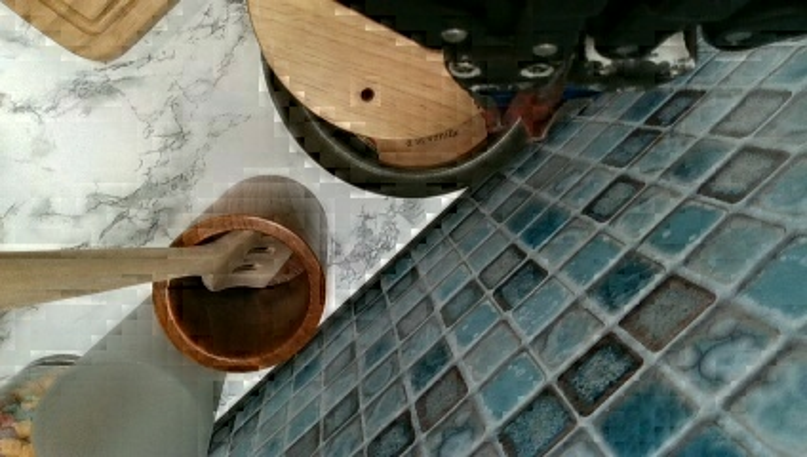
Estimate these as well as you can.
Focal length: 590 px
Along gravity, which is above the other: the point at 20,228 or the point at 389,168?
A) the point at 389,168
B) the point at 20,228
A) the point at 389,168
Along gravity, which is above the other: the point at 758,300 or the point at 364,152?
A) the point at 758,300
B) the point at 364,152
A) the point at 758,300
